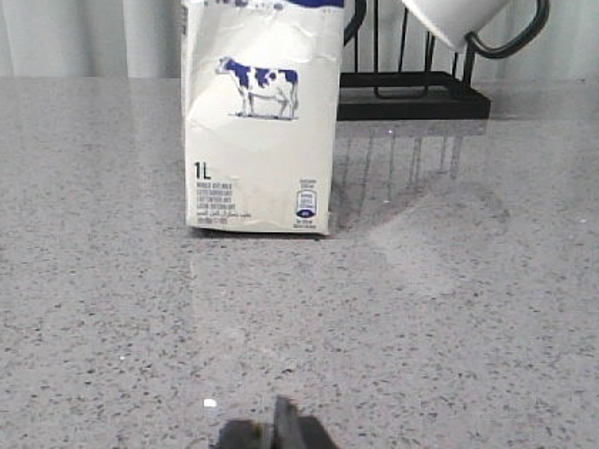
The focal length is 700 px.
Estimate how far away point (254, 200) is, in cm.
35.0
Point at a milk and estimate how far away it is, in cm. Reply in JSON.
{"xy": [261, 53], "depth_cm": 31.8}
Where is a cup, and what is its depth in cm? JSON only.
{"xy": [455, 17], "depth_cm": 52.5}
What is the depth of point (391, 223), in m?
0.383
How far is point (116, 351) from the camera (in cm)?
26.8
